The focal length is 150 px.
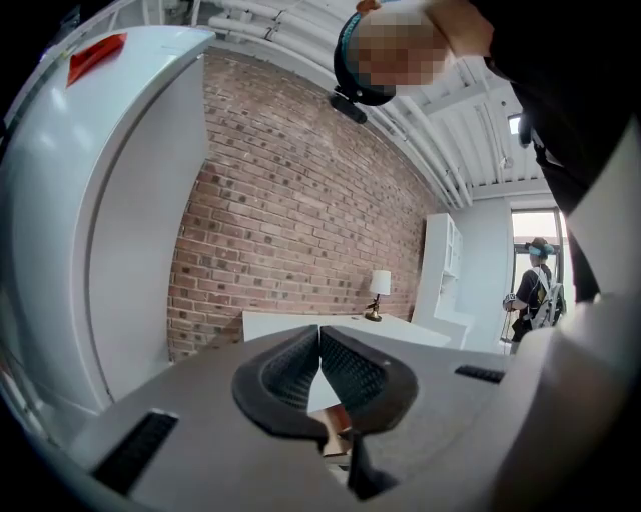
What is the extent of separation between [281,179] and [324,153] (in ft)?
1.262

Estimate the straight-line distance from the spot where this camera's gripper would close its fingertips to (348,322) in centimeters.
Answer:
94.5

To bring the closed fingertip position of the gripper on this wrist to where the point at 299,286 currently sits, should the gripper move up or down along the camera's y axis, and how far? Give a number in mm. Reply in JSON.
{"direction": "down", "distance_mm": 134}

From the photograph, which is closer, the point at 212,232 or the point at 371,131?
the point at 212,232

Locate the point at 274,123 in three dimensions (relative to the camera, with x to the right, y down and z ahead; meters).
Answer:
(-0.288, -0.819, 0.733)

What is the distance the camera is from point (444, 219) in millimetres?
1433

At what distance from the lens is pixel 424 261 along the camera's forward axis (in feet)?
5.126

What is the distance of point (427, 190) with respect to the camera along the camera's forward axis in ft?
5.873

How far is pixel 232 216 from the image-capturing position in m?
0.681

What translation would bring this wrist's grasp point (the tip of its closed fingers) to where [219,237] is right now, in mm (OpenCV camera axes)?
(-506, -142, 546)

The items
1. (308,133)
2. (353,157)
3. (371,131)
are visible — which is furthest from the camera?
(371,131)

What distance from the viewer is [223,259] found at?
67.1 cm

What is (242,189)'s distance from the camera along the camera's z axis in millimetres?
695

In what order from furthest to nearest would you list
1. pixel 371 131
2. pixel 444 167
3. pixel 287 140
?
pixel 444 167
pixel 371 131
pixel 287 140

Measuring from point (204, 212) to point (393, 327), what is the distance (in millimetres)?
1351

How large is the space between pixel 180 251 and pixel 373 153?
5.180ft

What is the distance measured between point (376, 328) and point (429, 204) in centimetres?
191.5

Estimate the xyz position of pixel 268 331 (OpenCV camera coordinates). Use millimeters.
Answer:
(-233, 338, 608)

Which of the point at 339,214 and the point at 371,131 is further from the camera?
the point at 371,131

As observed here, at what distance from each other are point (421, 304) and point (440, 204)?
70.01 inches

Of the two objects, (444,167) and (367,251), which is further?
(444,167)

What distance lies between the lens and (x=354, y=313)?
1.144 meters

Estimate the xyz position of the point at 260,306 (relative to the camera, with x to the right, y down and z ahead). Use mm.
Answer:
(-336, 283, 780)

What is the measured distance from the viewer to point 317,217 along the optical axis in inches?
36.70

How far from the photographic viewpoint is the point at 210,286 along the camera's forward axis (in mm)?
642

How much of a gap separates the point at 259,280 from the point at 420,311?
168.9cm

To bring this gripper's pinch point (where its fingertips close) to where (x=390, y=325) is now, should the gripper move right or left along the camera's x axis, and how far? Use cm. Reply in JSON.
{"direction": "right", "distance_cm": 50.2}
